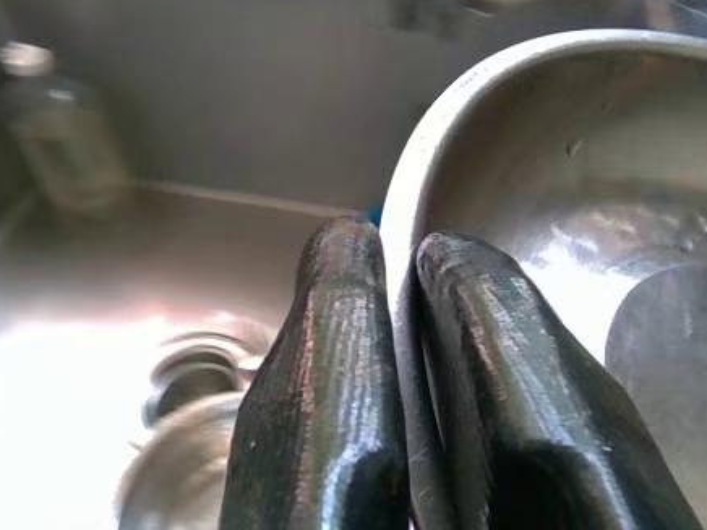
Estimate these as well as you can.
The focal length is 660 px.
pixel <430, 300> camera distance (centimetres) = 8
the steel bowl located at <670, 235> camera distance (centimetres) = 16
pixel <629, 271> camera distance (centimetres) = 16
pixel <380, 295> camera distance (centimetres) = 7
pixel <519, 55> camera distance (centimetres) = 14
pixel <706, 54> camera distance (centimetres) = 16
